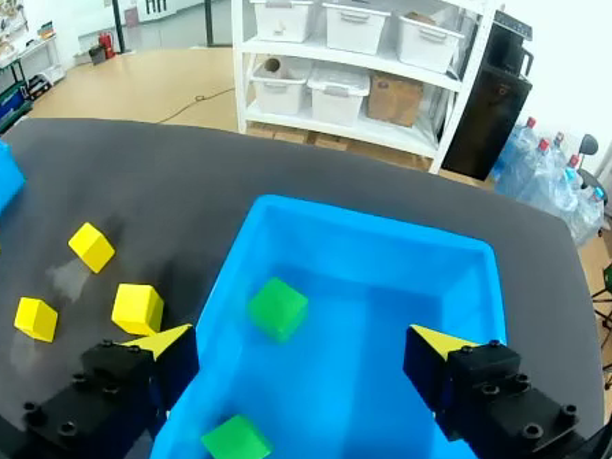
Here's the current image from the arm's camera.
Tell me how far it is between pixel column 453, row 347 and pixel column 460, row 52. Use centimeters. ~151cm
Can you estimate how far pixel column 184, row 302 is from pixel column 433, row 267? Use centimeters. It's about 19cm.
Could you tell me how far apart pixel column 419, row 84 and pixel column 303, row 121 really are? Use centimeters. ~63cm
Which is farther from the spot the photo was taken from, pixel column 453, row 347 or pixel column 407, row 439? The farther one is pixel column 407, row 439.
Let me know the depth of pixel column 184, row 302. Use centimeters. About 21cm from the camera.
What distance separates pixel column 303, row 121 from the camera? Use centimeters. About 141cm.
